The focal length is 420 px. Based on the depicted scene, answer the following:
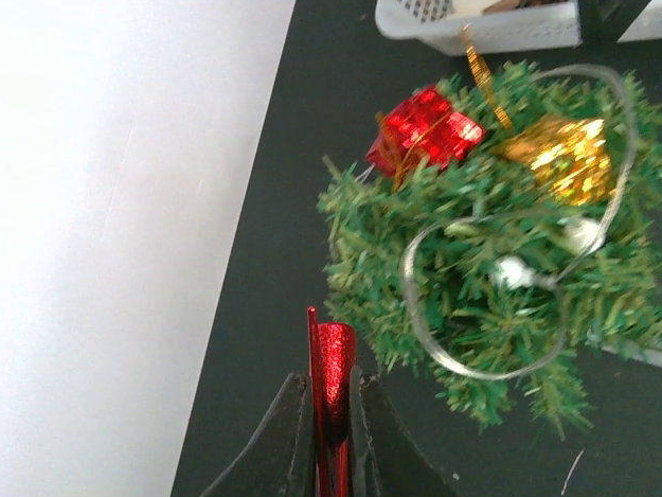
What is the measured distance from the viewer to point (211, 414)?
600 mm

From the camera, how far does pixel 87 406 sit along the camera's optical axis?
1.645 feet

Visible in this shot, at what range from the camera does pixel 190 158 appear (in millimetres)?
559

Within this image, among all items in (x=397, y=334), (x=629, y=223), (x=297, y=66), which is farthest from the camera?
(x=297, y=66)

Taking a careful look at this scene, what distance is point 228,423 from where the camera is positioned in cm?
57.9

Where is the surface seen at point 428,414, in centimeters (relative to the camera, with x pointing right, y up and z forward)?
(10.0, -17.1, 42.5)

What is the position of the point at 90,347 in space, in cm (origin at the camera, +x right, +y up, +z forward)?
(-28.6, -11.7, 49.4)

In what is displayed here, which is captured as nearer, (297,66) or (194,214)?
(194,214)

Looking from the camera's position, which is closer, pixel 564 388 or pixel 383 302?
pixel 383 302

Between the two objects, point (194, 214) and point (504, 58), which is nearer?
point (504, 58)

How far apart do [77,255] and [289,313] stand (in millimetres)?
257

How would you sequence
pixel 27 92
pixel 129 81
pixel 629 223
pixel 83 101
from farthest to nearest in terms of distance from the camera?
pixel 129 81
pixel 83 101
pixel 27 92
pixel 629 223

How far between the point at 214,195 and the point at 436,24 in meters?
0.36

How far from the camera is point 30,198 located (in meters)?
0.42

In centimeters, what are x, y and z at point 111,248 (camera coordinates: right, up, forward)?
(-26.1, 0.0, 49.6)

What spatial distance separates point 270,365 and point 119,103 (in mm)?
367

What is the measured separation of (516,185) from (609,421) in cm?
30.8

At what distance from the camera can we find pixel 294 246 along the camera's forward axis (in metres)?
0.57

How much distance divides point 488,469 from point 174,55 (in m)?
0.58

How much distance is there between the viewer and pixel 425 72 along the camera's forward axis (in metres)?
0.50

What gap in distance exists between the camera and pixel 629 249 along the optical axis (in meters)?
0.17

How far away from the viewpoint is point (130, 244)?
0.51 meters

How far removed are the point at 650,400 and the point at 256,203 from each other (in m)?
0.51
